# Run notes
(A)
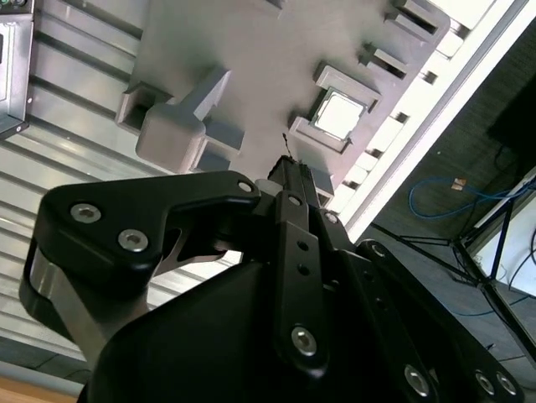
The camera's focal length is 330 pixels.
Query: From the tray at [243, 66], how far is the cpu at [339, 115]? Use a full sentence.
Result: The distance of the tray at [243, 66] from the cpu at [339, 115] is about 9.2 centimeters.
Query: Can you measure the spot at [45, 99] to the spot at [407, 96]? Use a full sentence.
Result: Going straight from the spot at [45, 99] to the spot at [407, 96] covers 33.2 centimeters.
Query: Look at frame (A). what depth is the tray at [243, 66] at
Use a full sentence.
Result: The tray at [243, 66] lies at roughly 27.9 centimeters from the camera.
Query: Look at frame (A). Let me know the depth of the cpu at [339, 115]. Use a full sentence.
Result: The distance between the lens and the cpu at [339, 115] is 28.4 centimeters.
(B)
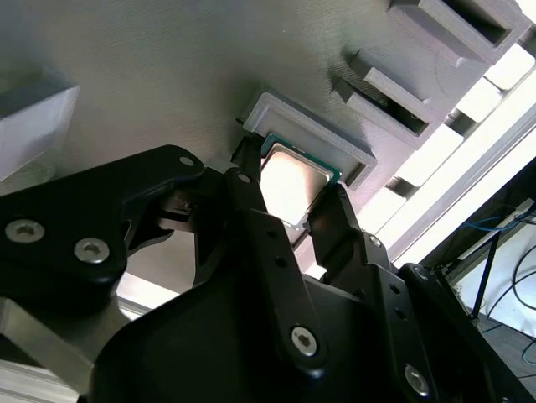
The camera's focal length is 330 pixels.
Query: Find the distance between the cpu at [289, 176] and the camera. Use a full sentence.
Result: The depth of the cpu at [289, 176] is 14.4 centimeters.
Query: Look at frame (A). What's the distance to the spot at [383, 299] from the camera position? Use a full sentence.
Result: From the look of it, the spot at [383, 299] is 8.6 centimeters from the camera.
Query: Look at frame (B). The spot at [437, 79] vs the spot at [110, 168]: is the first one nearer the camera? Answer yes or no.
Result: No
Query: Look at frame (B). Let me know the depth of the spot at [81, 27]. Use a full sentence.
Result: The camera is separated from the spot at [81, 27] by 12.7 centimeters.
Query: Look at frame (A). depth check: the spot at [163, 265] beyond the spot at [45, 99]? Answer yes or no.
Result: No
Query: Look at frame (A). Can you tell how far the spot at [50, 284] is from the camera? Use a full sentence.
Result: The estimated depth of the spot at [50, 284] from the camera is 7.8 centimeters.
